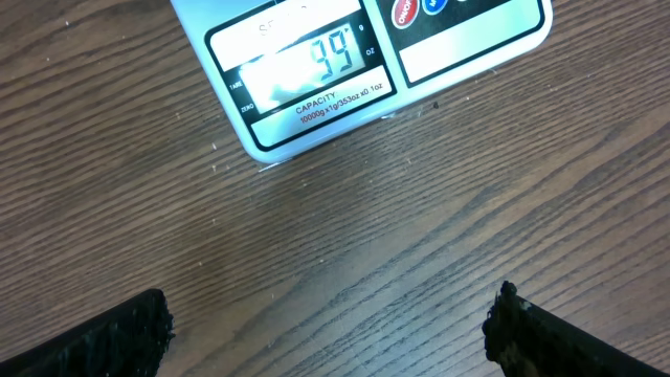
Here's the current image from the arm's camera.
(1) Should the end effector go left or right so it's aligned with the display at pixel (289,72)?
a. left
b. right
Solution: a. left
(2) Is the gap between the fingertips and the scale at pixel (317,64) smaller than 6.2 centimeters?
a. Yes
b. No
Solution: b. No
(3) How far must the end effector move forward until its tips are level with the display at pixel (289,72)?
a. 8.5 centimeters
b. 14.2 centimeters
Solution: a. 8.5 centimeters
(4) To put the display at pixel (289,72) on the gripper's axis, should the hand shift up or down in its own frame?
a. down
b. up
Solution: b. up
